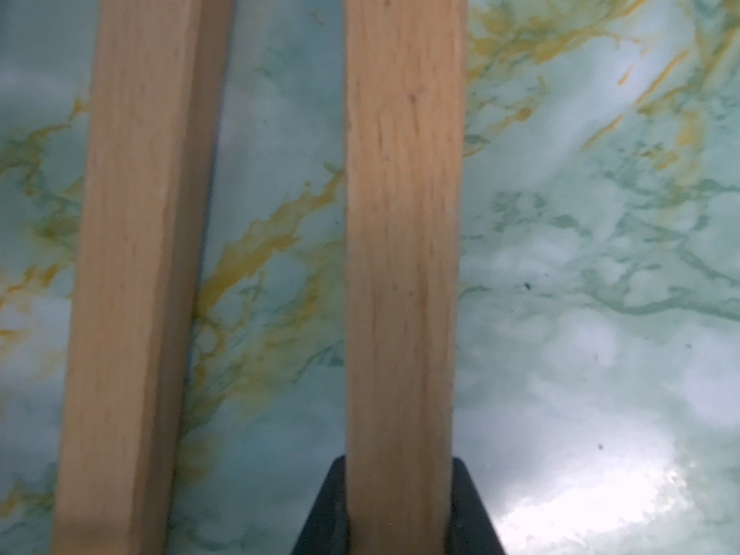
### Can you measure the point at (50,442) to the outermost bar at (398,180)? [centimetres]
10.4 centimetres.

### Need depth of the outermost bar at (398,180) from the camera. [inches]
2.8 inches.

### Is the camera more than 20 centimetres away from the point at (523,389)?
Nope.

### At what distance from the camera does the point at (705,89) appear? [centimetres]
8.0 centimetres.

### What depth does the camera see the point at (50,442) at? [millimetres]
108 millimetres.

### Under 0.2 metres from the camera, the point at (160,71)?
Yep.

